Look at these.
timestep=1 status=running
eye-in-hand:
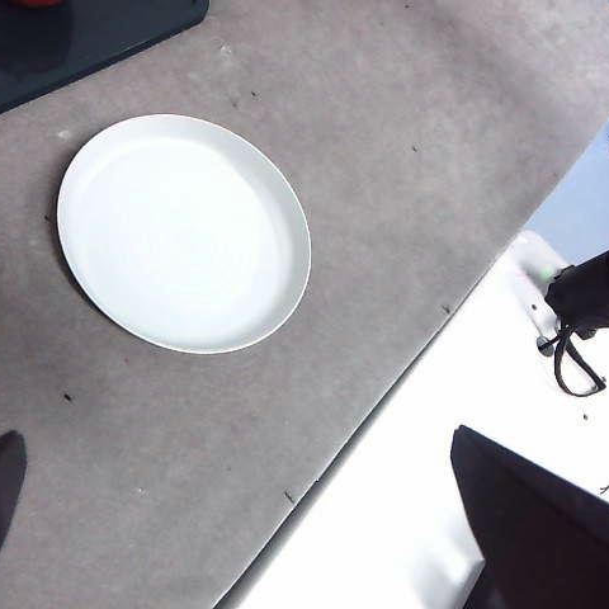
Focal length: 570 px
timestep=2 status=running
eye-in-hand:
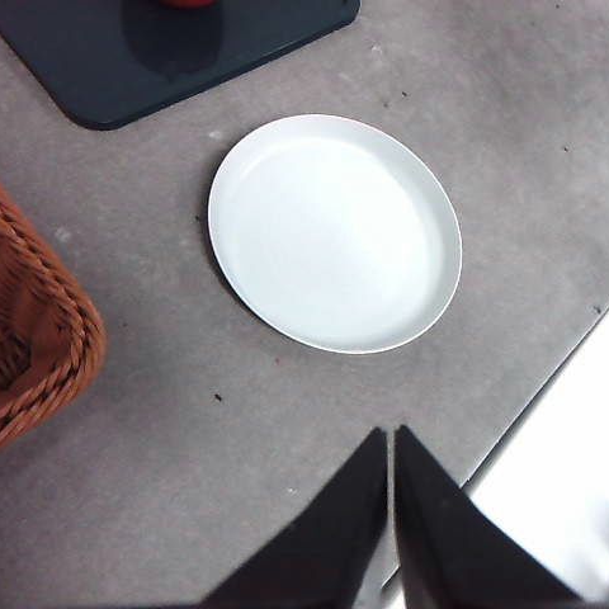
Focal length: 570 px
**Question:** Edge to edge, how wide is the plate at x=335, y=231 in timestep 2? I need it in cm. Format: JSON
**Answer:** {"estimate_cm": 19.0}

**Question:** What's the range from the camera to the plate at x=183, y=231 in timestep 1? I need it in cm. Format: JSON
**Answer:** {"estimate_cm": 42.4}

